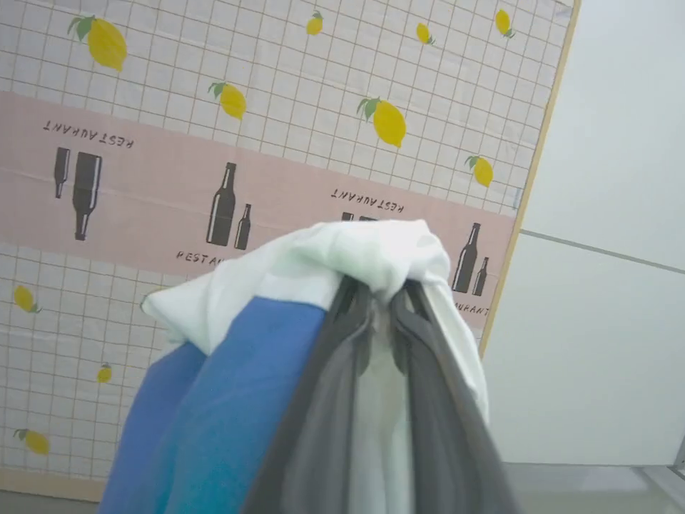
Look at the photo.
The distance between the lens and the white partition wall at (646, 236) is 1093 millimetres.
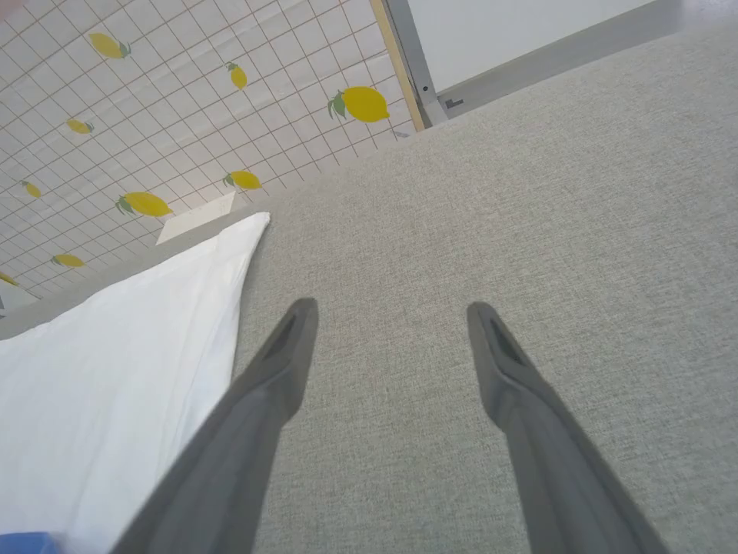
The distance between the lens and the spot at pixel (114, 179) is 865 millimetres.
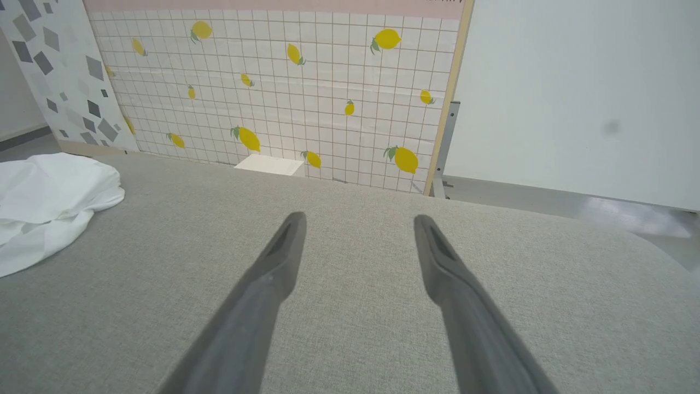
The distance between the lens and the garment at (48, 192) is 314 millimetres.
